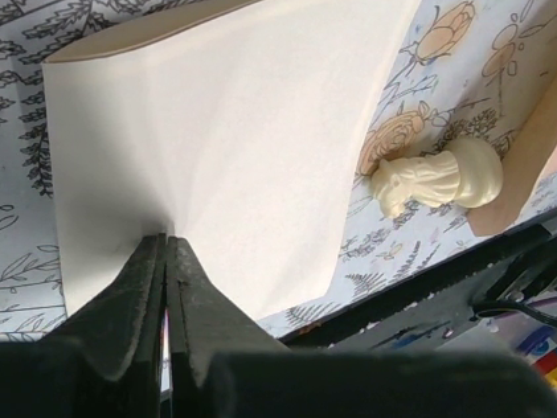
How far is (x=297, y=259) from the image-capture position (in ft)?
0.678

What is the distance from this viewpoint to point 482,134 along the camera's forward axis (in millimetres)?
227

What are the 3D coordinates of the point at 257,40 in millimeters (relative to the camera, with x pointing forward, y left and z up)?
(115, 5, 34)

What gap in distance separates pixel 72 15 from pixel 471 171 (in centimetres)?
14.8

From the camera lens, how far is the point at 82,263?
13.4cm

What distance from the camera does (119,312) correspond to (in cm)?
9.0

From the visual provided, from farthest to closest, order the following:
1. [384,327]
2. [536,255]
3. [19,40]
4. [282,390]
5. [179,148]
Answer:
[536,255] > [384,327] > [179,148] > [19,40] > [282,390]

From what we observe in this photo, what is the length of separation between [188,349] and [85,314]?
0.075ft

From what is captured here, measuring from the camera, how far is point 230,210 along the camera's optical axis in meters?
0.158

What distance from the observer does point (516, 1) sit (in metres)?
0.170

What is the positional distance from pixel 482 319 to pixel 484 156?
0.337m

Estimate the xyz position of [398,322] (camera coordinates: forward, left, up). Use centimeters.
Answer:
(36.5, -7.0, -6.7)

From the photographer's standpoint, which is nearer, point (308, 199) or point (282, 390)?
point (282, 390)

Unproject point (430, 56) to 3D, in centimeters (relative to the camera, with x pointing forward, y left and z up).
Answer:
(16.3, -4.0, 4.2)

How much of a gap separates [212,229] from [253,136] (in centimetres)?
3.3

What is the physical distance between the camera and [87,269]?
13.7cm

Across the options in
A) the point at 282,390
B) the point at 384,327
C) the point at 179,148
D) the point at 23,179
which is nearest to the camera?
the point at 282,390

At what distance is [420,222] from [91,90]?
190 millimetres

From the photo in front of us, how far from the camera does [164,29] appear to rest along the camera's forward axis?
0.097m

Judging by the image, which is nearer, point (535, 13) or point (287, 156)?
point (287, 156)

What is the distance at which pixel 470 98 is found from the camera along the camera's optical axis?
0.650 feet

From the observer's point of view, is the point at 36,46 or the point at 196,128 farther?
the point at 196,128

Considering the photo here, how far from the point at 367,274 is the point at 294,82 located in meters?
0.154
